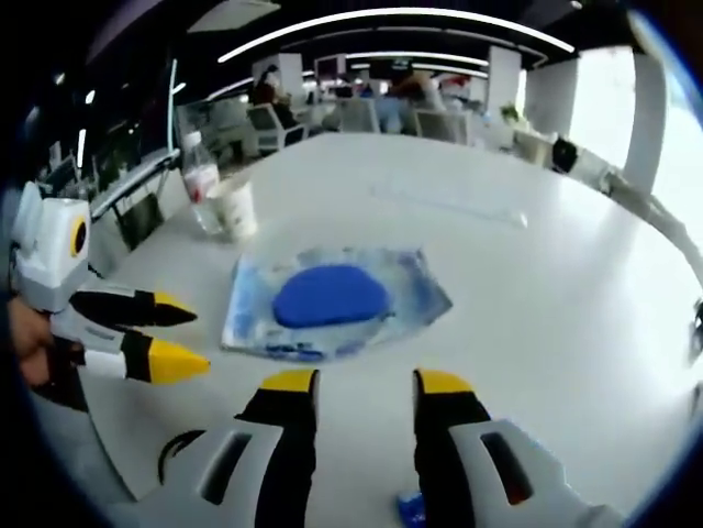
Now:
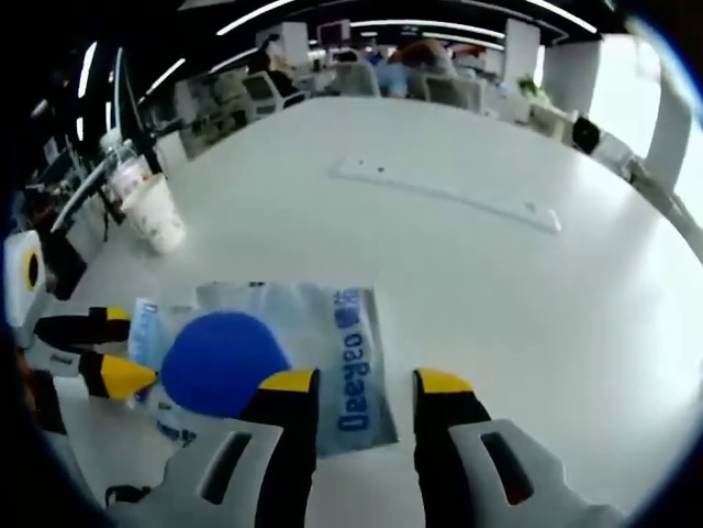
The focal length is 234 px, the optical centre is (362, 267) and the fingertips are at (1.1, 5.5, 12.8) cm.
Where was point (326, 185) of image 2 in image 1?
[359, 199]
